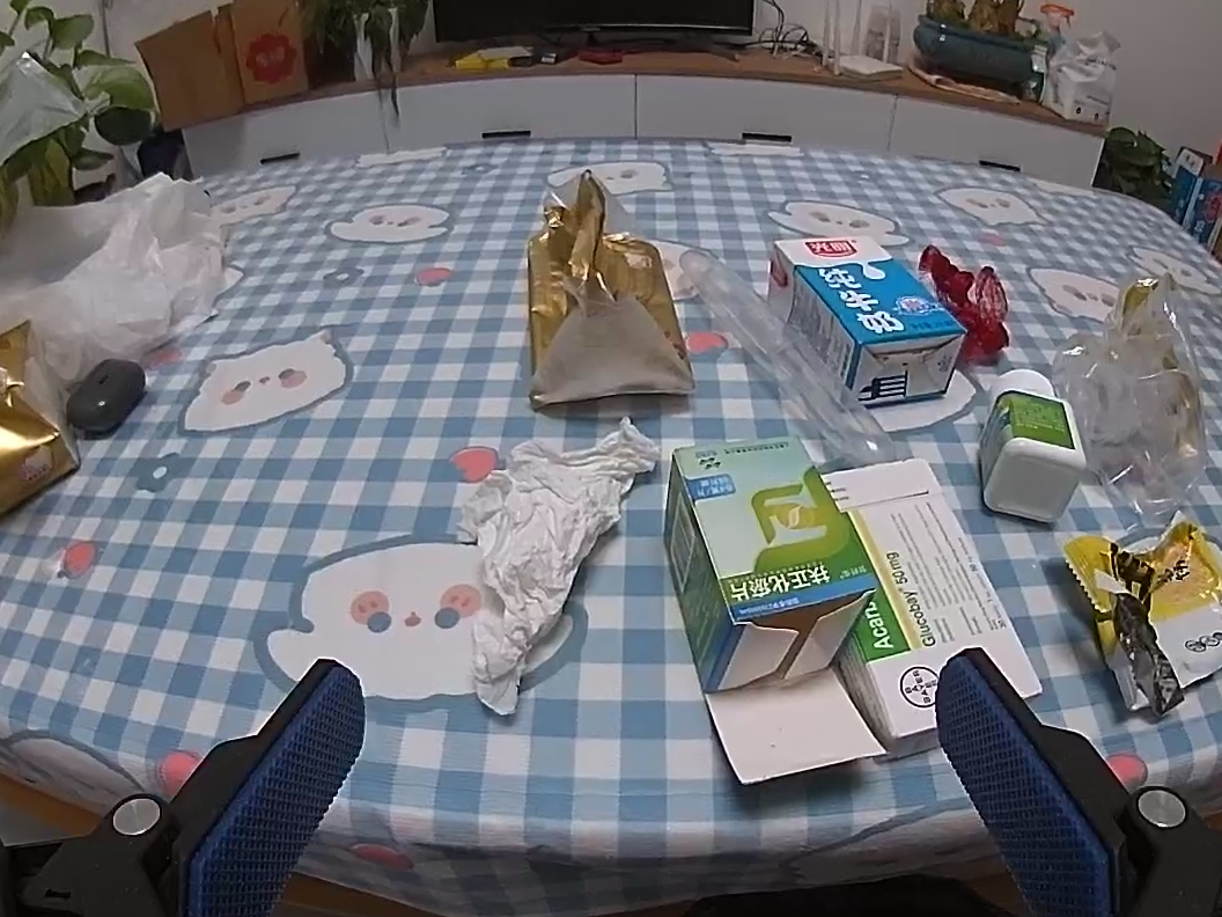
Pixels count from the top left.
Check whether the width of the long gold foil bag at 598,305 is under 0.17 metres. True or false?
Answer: True.
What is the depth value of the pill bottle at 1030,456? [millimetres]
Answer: 269 millimetres.
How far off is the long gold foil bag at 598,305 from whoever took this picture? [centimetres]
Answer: 29.7 centimetres.
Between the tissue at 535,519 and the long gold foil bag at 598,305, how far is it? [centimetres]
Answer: 10.0 centimetres.
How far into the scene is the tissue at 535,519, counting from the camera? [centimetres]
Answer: 25.2 centimetres.
